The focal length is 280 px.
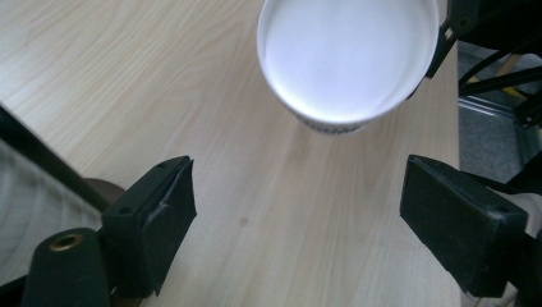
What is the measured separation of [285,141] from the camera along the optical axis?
23.1 centimetres

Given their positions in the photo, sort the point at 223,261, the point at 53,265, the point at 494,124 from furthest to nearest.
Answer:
1. the point at 494,124
2. the point at 223,261
3. the point at 53,265

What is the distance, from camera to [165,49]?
274 mm

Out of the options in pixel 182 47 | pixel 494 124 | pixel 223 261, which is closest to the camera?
pixel 223 261

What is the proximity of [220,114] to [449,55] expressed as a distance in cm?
27.1

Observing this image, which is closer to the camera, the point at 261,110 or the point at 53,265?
the point at 53,265

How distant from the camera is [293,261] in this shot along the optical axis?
0.602 feet

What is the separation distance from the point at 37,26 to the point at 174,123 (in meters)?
0.19

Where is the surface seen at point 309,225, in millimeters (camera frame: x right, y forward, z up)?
(27, 197, -51)

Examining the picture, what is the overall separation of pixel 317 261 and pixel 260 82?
16.5 cm

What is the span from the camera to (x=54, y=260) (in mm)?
55

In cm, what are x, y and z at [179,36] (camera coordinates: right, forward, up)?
(-9.5, 28.6, 12.1)

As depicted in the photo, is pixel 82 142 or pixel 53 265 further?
pixel 82 142

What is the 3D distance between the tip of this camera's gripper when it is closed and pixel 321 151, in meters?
0.12

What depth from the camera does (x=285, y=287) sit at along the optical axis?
175 millimetres

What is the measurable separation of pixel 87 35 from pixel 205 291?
26.9 centimetres

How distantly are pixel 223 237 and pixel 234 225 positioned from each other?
0.01 m

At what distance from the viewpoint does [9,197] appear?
8.5 cm

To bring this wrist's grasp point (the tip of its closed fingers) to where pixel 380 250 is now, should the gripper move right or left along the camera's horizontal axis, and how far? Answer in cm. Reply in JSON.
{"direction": "right", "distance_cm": 6.6}

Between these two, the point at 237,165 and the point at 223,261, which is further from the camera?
the point at 237,165

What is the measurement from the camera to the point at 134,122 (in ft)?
0.74

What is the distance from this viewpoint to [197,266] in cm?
17.6

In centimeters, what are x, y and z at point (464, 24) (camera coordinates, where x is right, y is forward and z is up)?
(9.1, 12.9, 6.0)

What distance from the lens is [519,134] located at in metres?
0.96

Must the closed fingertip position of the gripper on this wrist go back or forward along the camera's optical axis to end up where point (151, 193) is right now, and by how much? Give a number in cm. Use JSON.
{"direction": "back", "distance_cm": 4.2}

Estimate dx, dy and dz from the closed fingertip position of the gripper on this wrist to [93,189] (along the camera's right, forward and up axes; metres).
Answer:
(-0.084, 0.002, -0.008)

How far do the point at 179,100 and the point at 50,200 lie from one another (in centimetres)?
15.3
